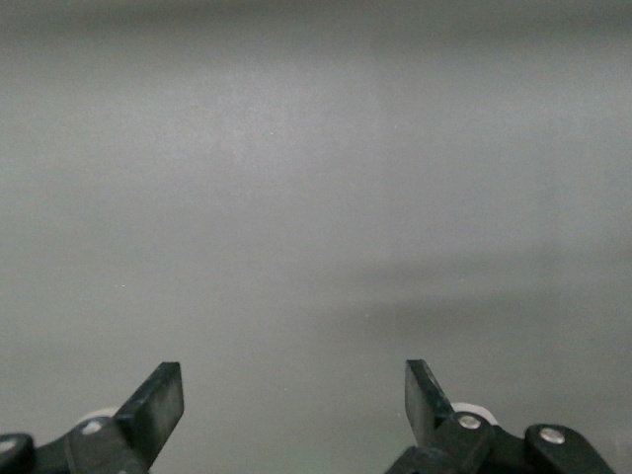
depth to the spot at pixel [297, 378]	0.626 meters
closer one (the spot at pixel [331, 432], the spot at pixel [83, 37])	the spot at pixel [83, 37]
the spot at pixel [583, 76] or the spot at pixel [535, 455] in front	the spot at pixel [535, 455]
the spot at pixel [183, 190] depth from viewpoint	0.582 meters
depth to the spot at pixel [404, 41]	0.544 meters
